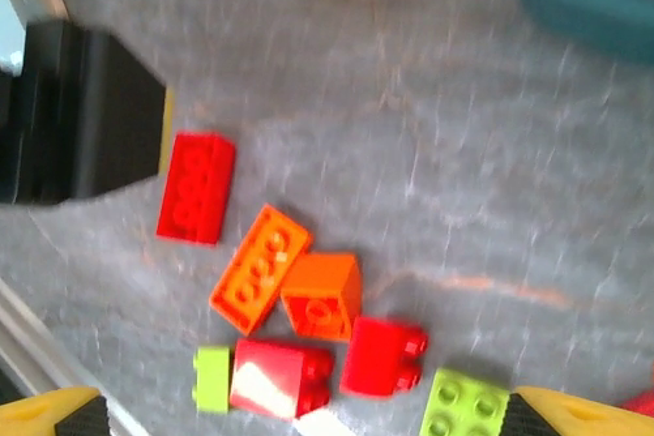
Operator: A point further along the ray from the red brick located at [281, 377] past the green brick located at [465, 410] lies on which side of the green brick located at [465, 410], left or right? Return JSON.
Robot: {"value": "right"}
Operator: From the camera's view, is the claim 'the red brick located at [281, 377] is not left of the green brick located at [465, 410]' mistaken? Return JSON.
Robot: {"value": "yes"}
